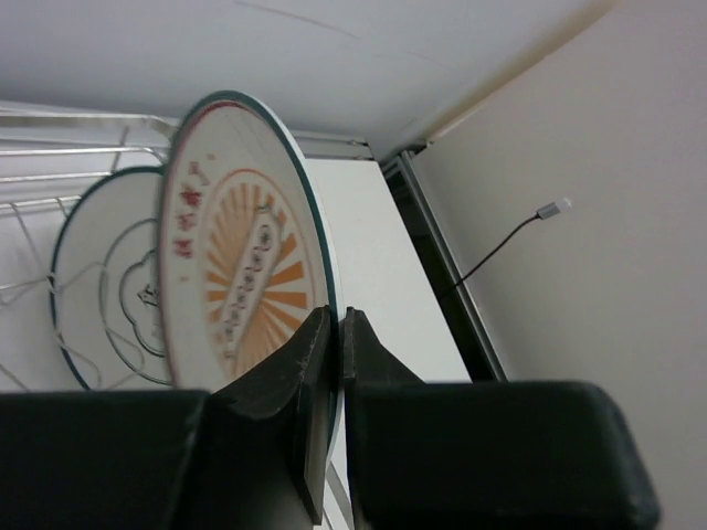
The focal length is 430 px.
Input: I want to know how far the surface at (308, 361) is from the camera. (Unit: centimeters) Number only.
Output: 9.6
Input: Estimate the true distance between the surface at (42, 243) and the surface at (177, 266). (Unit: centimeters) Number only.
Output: 19.3
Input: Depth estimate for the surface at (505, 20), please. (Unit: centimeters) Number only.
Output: 63.1
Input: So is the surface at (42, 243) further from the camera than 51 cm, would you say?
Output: no
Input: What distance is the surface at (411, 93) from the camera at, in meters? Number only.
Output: 0.726
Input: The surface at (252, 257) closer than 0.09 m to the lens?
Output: no
